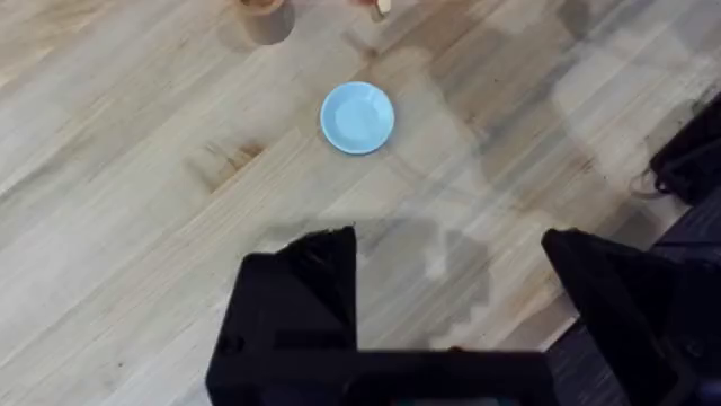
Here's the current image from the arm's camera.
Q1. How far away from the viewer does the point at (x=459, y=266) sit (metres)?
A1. 0.441

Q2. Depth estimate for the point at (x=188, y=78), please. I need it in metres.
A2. 0.443

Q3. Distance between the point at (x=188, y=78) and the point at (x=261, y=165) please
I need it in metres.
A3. 0.124

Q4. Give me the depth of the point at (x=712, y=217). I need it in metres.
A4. 1.233

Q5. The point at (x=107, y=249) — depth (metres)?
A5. 0.420

